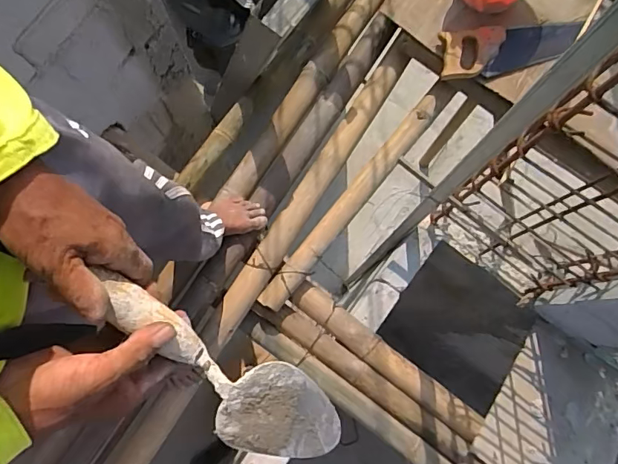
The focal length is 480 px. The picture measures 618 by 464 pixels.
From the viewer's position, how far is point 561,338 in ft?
4.300

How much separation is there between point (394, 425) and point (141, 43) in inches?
45.60

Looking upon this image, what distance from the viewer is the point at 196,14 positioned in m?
2.185

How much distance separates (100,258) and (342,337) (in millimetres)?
963

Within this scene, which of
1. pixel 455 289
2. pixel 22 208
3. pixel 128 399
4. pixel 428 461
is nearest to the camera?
pixel 22 208

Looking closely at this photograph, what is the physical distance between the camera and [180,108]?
1603mm

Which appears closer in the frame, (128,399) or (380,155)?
(128,399)

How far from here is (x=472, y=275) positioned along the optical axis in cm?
145.9

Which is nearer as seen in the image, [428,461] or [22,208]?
[22,208]

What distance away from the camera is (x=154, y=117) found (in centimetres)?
144.6

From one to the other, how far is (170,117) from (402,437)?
1153 millimetres

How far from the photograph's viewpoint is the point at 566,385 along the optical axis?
50.24 inches

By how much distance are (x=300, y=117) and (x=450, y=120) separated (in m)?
1.693

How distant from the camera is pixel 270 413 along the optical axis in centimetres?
38.1

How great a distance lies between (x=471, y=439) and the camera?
1196 millimetres

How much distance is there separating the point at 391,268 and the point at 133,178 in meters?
0.889

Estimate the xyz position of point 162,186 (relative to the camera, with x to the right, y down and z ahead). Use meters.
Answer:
(-0.200, -0.062, 0.649)

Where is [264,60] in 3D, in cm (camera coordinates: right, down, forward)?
(-10.5, -40.1, 111.6)

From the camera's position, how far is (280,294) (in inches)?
46.71

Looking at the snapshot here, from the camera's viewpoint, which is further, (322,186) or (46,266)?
(322,186)

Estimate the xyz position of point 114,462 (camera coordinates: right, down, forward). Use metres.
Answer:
(-0.451, 0.534, 1.107)

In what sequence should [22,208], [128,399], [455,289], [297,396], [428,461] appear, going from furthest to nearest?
[455,289] → [428,461] → [297,396] → [128,399] → [22,208]

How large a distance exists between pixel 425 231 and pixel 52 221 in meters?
1.143
